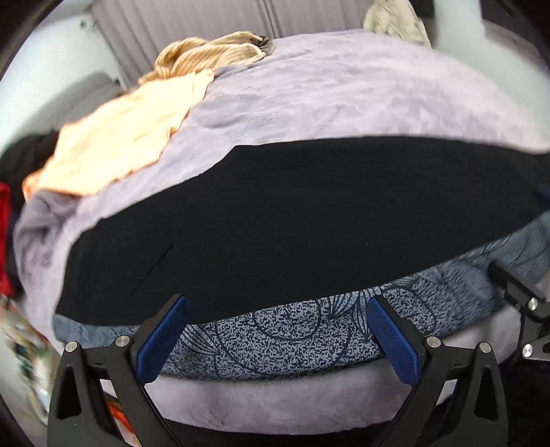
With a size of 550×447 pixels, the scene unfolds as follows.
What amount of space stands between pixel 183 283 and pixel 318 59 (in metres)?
0.607

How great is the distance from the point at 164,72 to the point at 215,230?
0.914 meters

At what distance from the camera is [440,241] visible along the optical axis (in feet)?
0.364

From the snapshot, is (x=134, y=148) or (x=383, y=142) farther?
(x=134, y=148)

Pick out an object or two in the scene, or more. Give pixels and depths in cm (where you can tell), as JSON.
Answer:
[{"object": "tan ribbed garment", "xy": [210, 51]}, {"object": "cream garment", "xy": [124, 137], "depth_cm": 42.5}, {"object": "grey-blue patterned cloth", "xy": [282, 337], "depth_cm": 10.9}]

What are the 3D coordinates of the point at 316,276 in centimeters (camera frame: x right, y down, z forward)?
(2.5, 3.2, 12.4)

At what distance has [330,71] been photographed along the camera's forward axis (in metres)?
0.370

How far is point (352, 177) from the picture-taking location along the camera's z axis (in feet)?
0.521

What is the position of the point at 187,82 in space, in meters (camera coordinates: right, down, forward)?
(-0.297, -0.487, 0.566)

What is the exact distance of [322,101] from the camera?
0.926 ft

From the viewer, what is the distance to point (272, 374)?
99 millimetres

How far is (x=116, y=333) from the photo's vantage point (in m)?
0.138

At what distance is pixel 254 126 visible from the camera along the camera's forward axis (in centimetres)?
27.8

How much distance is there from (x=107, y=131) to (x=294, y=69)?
520mm

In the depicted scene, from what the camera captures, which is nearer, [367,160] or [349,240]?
[349,240]

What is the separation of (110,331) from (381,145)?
0.314m

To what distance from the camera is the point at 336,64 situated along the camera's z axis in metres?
0.394

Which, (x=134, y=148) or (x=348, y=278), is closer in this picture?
(x=348, y=278)
